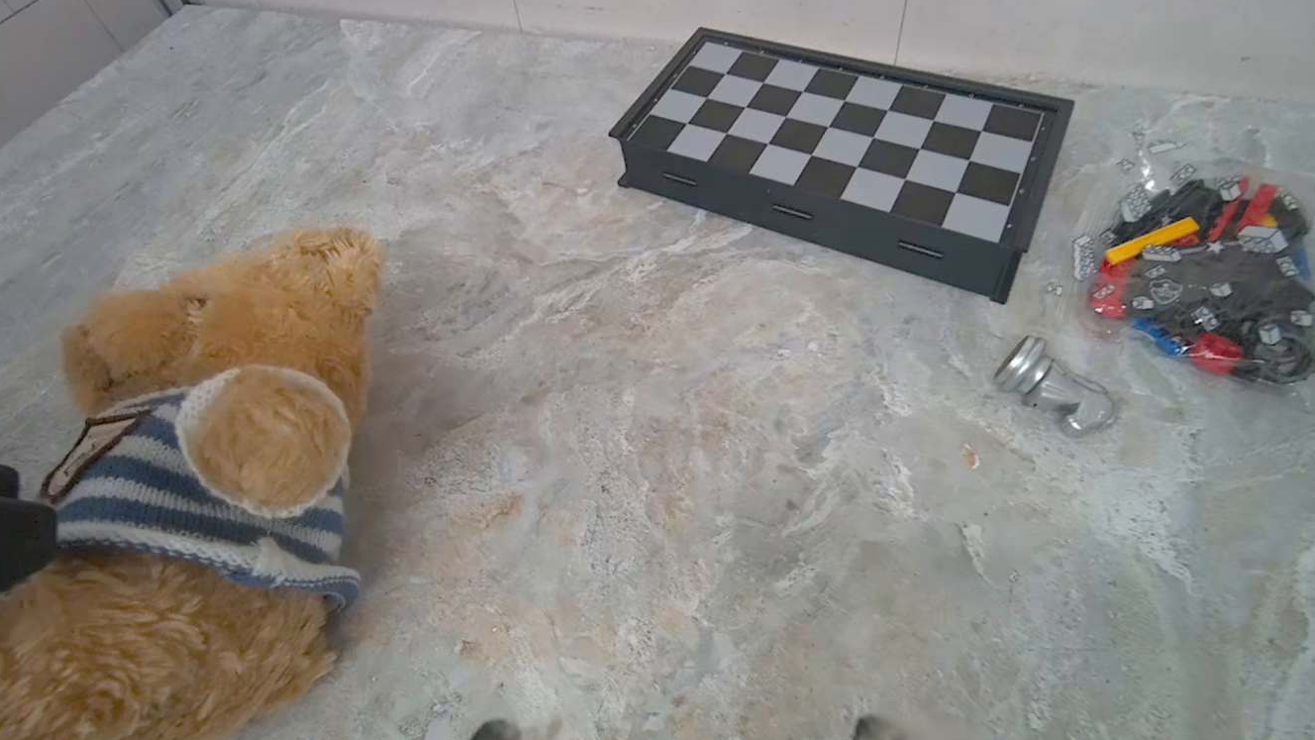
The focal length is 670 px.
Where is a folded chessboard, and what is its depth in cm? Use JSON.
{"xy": [837, 158], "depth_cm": 38.6}
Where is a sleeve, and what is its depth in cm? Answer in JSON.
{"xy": [271, 436], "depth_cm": 22.8}
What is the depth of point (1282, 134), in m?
0.415
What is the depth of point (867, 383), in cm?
34.3
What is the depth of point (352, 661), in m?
0.290
